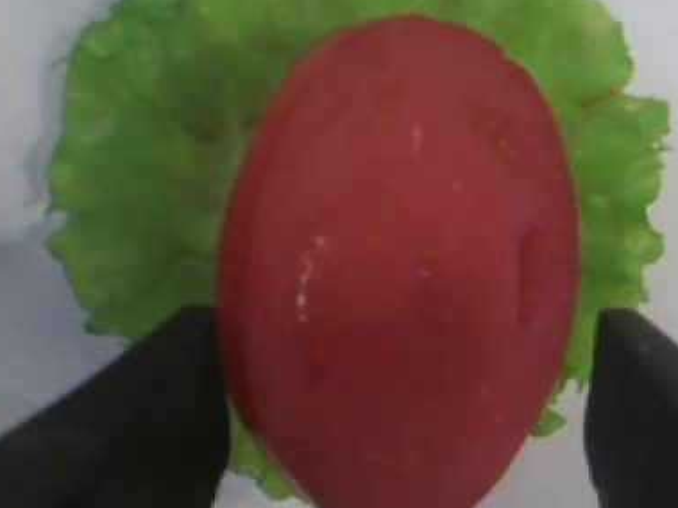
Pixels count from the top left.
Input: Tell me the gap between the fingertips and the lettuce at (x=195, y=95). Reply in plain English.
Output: The gap is 7.4 centimetres.
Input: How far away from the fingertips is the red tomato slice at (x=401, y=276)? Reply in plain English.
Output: My estimate: 1.4 centimetres.
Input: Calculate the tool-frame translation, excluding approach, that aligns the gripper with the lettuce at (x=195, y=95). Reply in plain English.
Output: The gripper should go 4.1 centimetres to the left and 2.5 centimetres up.
